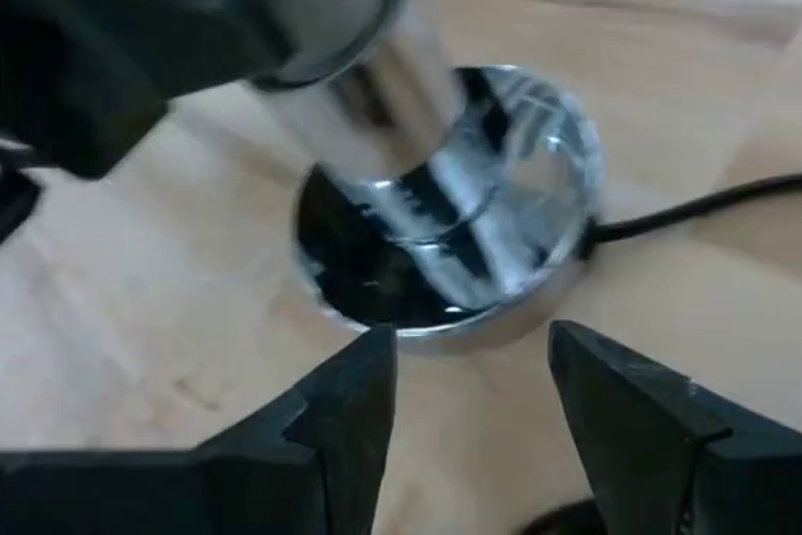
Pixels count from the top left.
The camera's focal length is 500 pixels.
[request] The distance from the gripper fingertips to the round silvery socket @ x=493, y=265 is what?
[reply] I'd put it at 3.1 centimetres.
